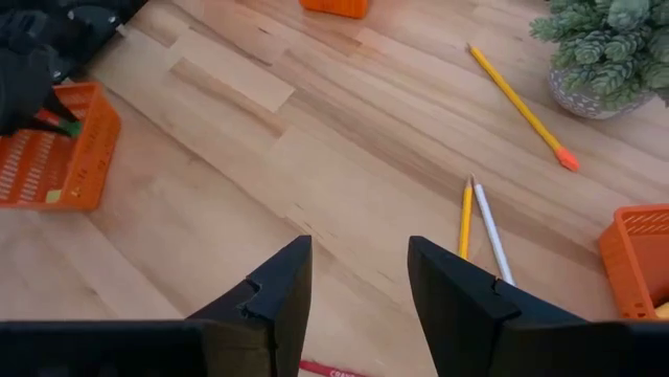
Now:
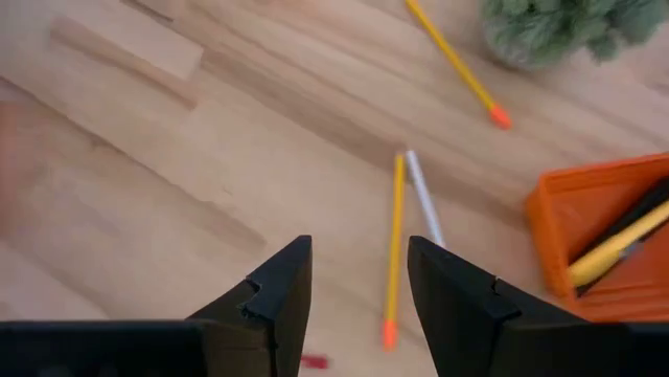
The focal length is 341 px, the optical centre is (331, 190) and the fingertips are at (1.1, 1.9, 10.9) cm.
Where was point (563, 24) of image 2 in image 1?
[636, 72]
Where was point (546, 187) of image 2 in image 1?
[623, 222]
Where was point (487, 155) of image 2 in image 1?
[556, 194]
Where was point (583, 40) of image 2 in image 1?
[655, 88]
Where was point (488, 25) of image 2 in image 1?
[558, 76]
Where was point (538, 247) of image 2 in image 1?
[614, 287]
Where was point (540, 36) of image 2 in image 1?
[613, 82]
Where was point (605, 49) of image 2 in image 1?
out of view
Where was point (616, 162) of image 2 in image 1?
out of view
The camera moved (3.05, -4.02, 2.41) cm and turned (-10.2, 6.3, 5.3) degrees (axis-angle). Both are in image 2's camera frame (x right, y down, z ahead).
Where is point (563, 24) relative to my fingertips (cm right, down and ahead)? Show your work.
Same point in image 1: (636, 72)
Lens distortion: small
With the camera's turn undone = (636, 72) rotated by (10.2, -6.3, -5.3) degrees = (582, -14)
Disparity in y = -14 - 24 = -38 px
Pixels from centre = -14 - 190 = -204 px
Depth = (focal length · move down - pixels from centre · move ahead) / disparity = (341 · (-4.02) - (-204) · 2.41) / (-38) = (-1370.82 - (-491.64)) / (-38) = -879.18 / (-38) = 23.1 cm
Right of the camera ≈ 16.0 cm
Down from the camera ≈ -11.4 cm
From the fingertips = (right, down, depth) - fingertips = (16.0, -11.4, 23.1) - (1.1, 1.9, 10.9) = (14.9, -13.3, 12.2) cm
If I closed now, would that point be between the fingertips? no
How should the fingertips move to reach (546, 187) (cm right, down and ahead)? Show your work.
Same point in image 1: (623, 222)
Lens distortion: small
With the camera's turn undone = (623, 222) rotated by (10.2, -6.3, -5.3) degrees = (564, 138)
Disparity in y = 138 - 187 = -49 px
Pixels from centre = 138 - 190 = -52 px
Depth = (focal length · move down - pixels from centre · move ahead) / disparity = (341 · (-4.02) - (-52) · 2.41) / (-49) = (-1370.82 - (-125.32)) / (-49) = -1245.5 / (-49) = 25.4 cm
Right of the camera ≈ 16.2 cm
Down from the camera ≈ -0.2 cm
From the fingertips = (right, down, depth) - fingertips = (16.2, -0.2, 25.4) - (1.1, 1.9, 10.9) = (15.1, -2.1, 14.5) cm
If I closed now, would that point be between the fingertips? no
